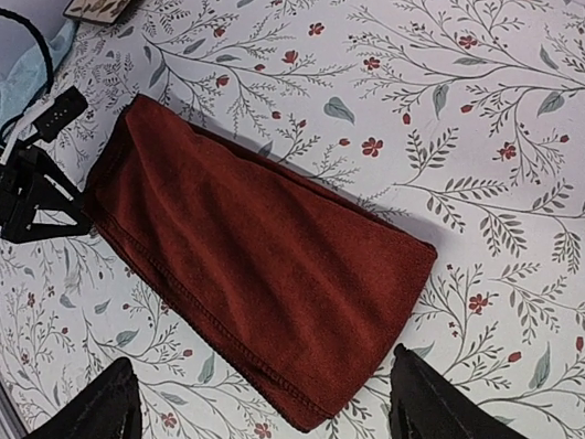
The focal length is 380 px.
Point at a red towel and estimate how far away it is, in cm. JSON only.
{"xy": [291, 279], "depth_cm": 26.6}
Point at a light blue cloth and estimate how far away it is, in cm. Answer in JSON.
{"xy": [13, 93], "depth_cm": 51.2}
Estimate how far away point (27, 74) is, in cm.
53.6
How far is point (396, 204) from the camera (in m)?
0.263
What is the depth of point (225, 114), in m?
0.357
